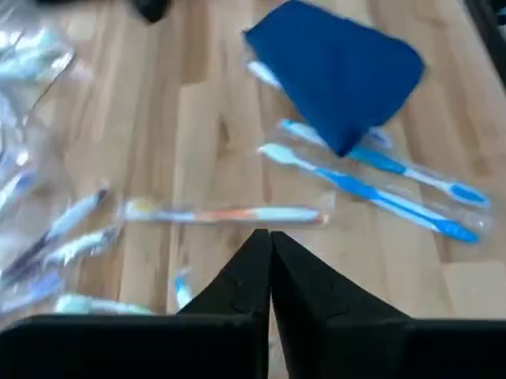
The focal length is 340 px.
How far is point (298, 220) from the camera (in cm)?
29.6
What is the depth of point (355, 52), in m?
0.36
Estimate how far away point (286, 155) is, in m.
0.32
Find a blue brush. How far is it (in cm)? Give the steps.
Pixel: (410, 211)
Endpoints: (263, 145), (477, 240)
Apparent span = sqrt((477 - 263)^2 + (240 - 145)^2) = 234 px
Physical span ≈ 19.5 cm
Distance = focal length * physical span / apparent span = 340 * 19.5 / 234 = 28.3 cm
